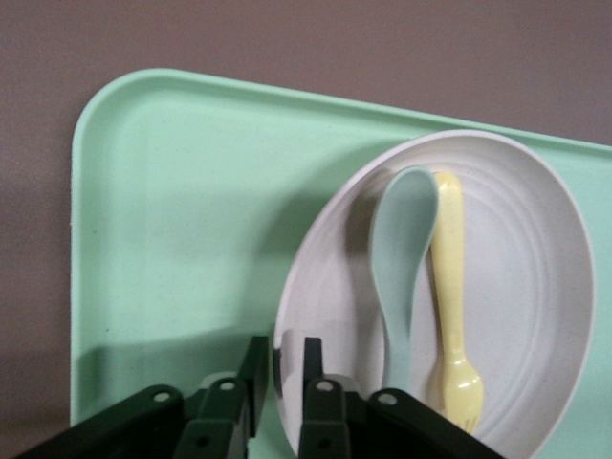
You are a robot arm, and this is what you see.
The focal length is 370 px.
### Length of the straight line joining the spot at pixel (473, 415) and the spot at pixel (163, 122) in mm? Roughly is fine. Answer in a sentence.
The Euclidean distance from the spot at pixel (473, 415) to the spot at pixel (163, 122) measures 209 mm.

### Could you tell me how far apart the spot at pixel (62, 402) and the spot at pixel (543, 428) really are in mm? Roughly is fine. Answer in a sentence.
A straight line from the spot at pixel (62, 402) to the spot at pixel (543, 428) would be 238 mm long.

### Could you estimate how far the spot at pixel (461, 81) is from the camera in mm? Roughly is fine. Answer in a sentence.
The spot at pixel (461, 81) is at a depth of 201 mm.

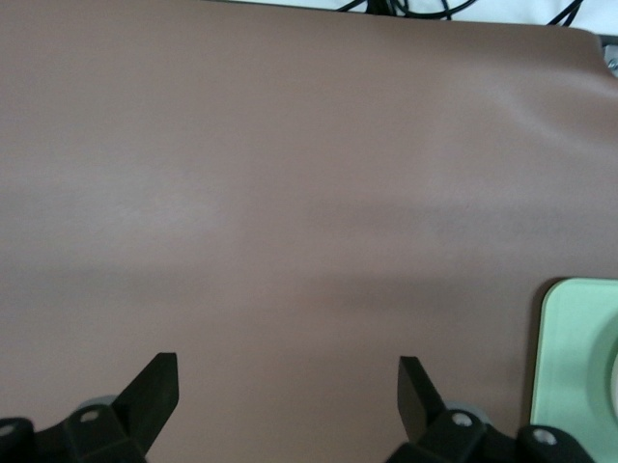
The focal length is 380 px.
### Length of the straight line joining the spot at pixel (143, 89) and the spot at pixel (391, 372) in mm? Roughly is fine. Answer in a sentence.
The Euclidean distance from the spot at pixel (143, 89) to the spot at pixel (391, 372) measures 398 mm.

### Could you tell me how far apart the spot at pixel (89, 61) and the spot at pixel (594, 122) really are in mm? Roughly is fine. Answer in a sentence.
A straight line from the spot at pixel (89, 61) to the spot at pixel (594, 122) would be 536 mm long.

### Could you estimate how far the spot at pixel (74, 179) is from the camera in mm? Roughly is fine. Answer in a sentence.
The spot at pixel (74, 179) is at a depth of 382 mm.

